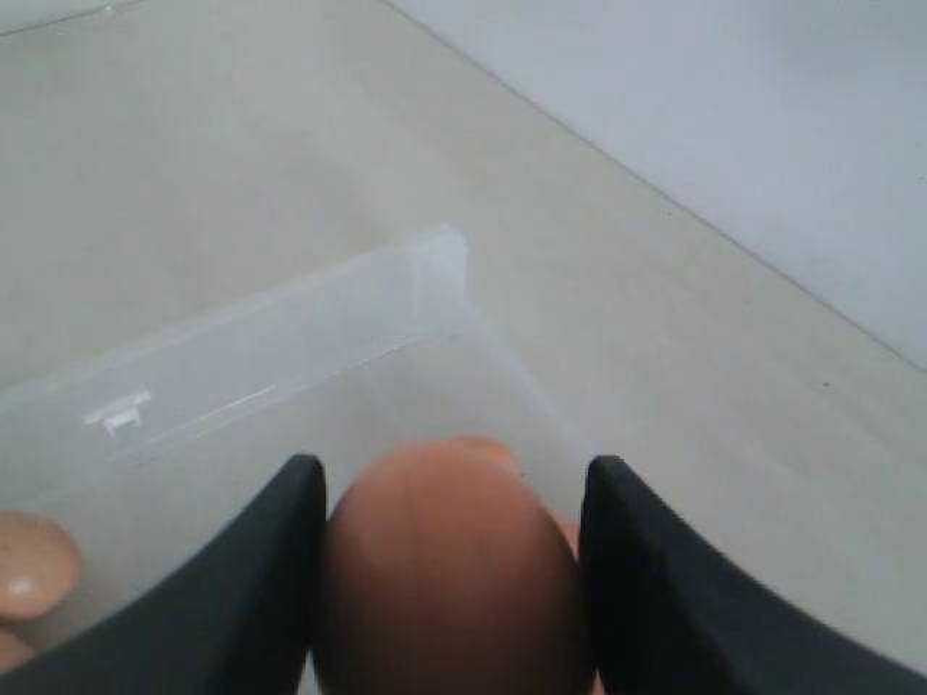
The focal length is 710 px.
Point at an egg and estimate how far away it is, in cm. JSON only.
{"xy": [449, 592], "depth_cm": 9.2}
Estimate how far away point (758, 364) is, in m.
0.40
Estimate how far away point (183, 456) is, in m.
0.34
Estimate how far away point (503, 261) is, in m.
0.45
